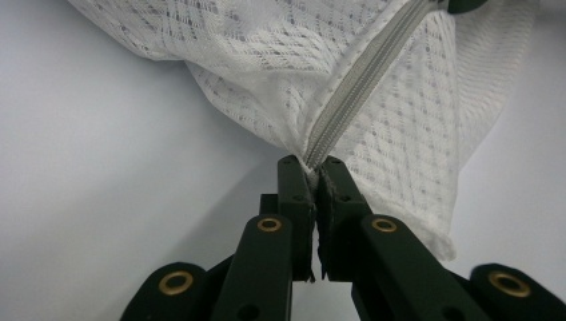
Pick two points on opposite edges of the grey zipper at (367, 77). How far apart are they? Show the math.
Physical size ≈ 1.1 cm
Edge pixels: (352, 67), (376, 84)
Apparent size = √((376 - 352)² + (84 - 67)²) = 29 px
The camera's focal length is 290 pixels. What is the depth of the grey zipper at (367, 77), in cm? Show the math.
Depth = focal length × physical size / apparent size = 290 × 1.1 / 29 = 11.0 cm
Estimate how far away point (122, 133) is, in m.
0.136
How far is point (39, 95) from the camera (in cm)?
13.8
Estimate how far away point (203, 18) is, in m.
0.113
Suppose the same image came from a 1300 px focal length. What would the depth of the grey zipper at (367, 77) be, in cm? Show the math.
Depth = focal length × physical size / apparent size = 1300 × 1.1 / 29 = 49.3 cm
